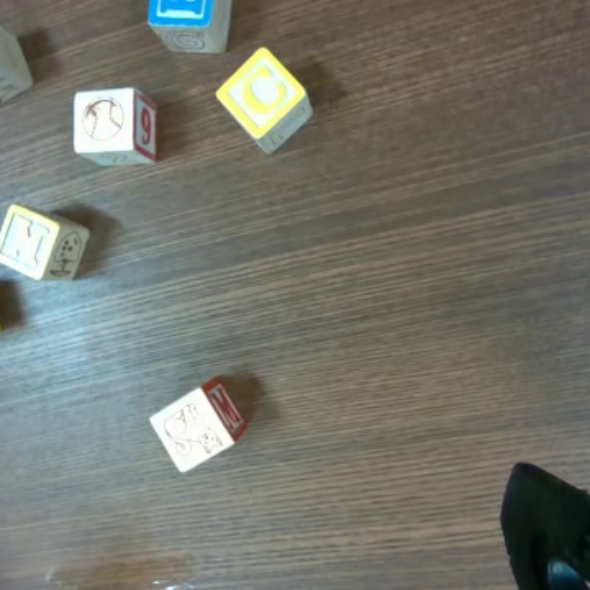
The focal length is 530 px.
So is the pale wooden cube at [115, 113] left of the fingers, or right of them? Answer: From what I can see, left.
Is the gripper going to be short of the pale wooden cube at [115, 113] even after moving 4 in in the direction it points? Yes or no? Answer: Yes.
